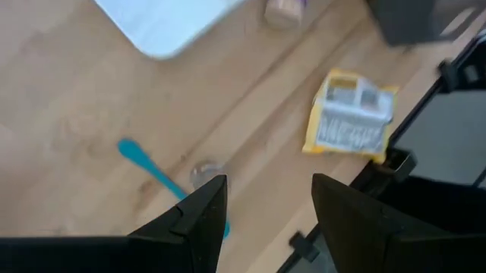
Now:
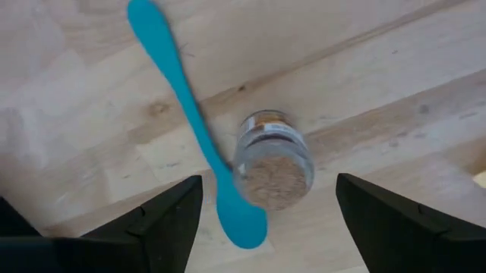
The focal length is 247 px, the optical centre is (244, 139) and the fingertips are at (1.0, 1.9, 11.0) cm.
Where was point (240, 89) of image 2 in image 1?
[182, 157]
